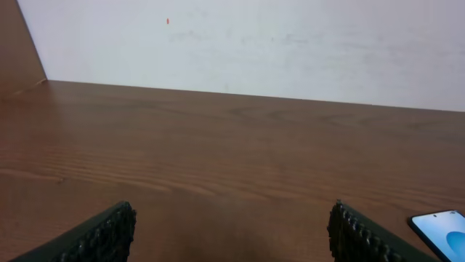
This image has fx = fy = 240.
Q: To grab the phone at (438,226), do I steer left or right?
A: right
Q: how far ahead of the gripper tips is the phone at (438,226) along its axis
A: 0.132 meters
